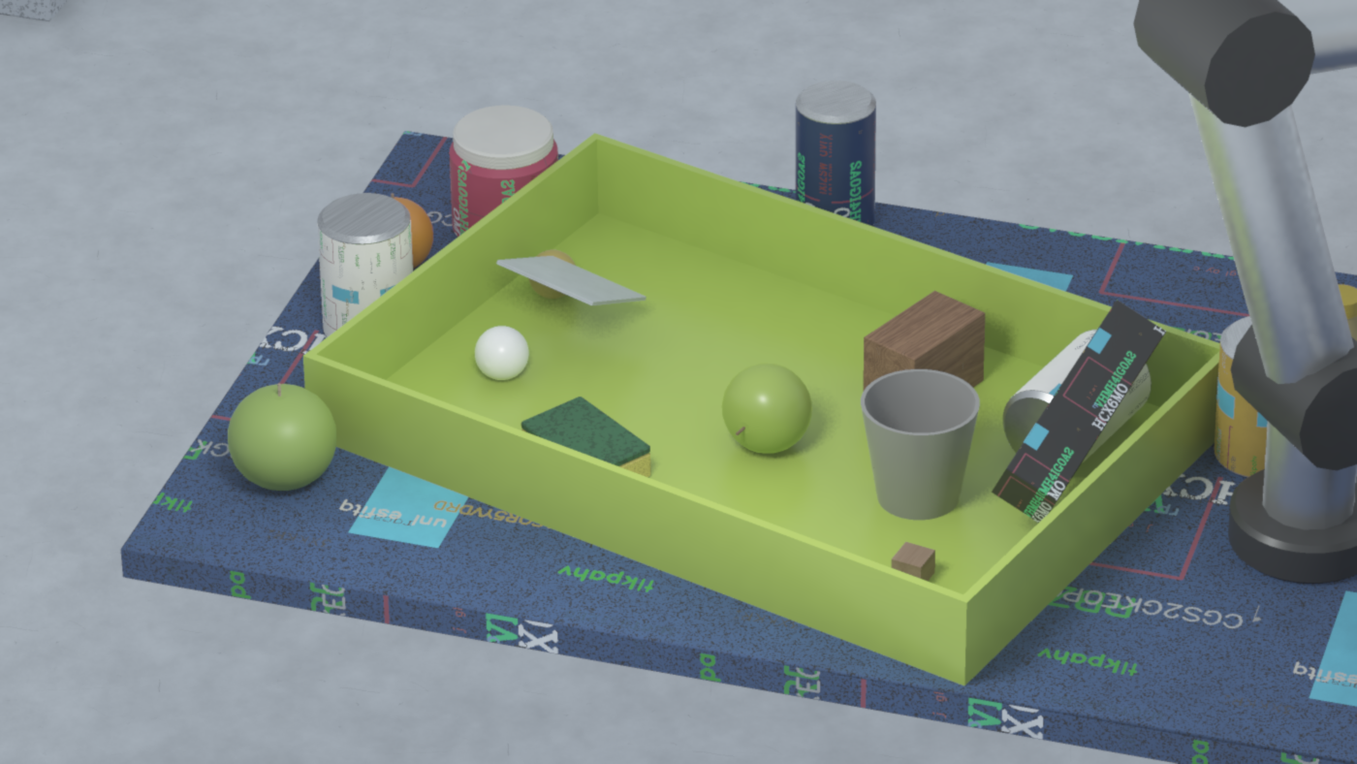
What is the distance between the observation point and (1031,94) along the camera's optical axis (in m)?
6.265

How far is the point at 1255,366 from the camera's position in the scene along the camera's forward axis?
3.932m

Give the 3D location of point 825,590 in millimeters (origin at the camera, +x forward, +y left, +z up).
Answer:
(3907, -108, -154)

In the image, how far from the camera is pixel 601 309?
169.07 inches

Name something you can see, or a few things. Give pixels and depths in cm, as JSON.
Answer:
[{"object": "can", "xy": [836, 149], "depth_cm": 432.6}, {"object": "block", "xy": [929, 340], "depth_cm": 413.1}]

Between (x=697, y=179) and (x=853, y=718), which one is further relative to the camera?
(x=853, y=718)

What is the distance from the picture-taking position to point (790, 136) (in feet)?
20.309

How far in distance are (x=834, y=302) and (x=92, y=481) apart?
151.8cm

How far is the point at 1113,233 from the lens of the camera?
19.703 ft

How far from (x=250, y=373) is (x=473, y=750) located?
3.496 ft

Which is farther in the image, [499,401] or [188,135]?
[188,135]

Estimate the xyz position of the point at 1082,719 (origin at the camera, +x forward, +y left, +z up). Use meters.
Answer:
(3.843, -0.293, -0.245)

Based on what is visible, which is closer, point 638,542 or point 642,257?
point 638,542

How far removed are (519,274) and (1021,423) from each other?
488 mm

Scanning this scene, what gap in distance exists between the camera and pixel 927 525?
13.243 feet

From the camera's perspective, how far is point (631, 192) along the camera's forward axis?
438.5 cm

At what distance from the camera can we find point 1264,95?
12.156 feet

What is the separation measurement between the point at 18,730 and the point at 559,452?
140.4 cm
